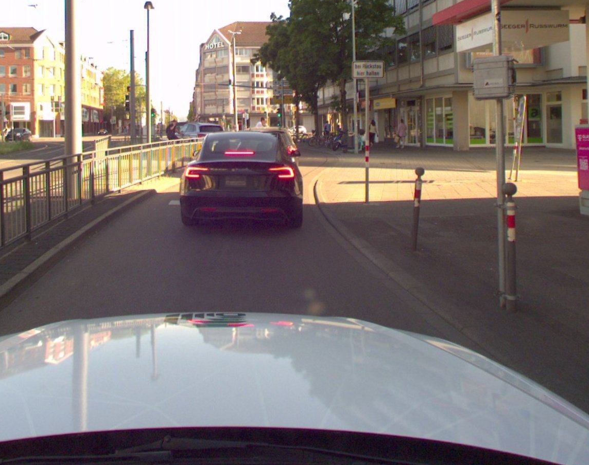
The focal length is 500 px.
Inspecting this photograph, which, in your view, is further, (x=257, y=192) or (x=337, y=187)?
(x=337, y=187)

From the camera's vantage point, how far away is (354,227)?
7.70 m

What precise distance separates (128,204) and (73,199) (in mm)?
1507

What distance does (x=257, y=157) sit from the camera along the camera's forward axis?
696 cm

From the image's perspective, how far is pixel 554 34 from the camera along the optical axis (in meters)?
8.59

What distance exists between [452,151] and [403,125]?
17.2ft

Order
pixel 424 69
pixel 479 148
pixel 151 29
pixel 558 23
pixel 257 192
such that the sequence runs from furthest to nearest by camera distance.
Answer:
1. pixel 424 69
2. pixel 479 148
3. pixel 151 29
4. pixel 558 23
5. pixel 257 192

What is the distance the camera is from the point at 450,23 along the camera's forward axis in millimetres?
9634

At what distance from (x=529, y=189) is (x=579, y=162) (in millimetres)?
3493

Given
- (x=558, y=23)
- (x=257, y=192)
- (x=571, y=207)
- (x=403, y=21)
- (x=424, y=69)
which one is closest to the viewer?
(x=257, y=192)

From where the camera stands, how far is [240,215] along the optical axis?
6970mm

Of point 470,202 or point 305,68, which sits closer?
point 470,202

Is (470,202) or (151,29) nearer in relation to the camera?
(470,202)

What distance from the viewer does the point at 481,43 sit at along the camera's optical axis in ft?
29.0

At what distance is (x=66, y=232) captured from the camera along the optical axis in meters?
6.28

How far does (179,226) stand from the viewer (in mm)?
7283

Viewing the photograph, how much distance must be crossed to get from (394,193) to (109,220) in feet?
20.1

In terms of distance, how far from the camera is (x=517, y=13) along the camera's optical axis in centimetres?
838

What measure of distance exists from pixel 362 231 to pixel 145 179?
6.66m

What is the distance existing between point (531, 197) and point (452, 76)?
60.5 ft

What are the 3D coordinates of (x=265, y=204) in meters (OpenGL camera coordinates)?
(-0.44, 0.37, -7.01)

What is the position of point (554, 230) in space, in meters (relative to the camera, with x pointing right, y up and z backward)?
(3.28, 0.12, -7.44)

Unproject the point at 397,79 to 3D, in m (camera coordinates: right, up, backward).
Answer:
(6.56, 9.93, -33.44)
